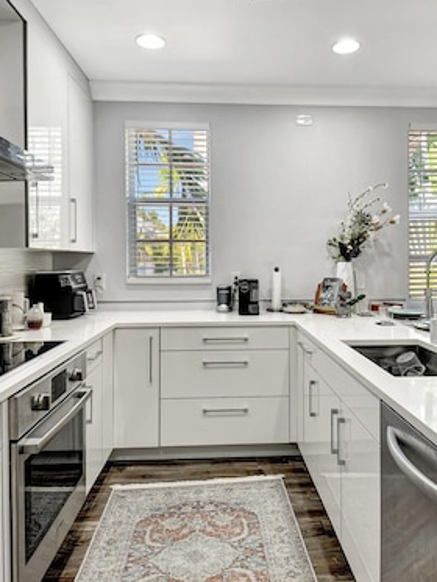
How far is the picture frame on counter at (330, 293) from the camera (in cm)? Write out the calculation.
Endpoints: (330, 277), (330, 314)
Actual span ≈ 26.1 cm
Span in the image = 314 - 277 = 37 px
Focal length ≈ 480 px
Distance from the camera = focal length · actual span / span in the image = 480 · 26.1 / 37 = 338.6 cm
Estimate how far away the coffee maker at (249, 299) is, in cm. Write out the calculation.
Endpoints: (248, 278), (248, 315)
Actual span ≈ 24.5 cm
Span in the image = 315 - 278 = 37 px
Distance from the camera = focal length · actual span / span in the image = 480 · 24.5 / 37 = 317.8 cm
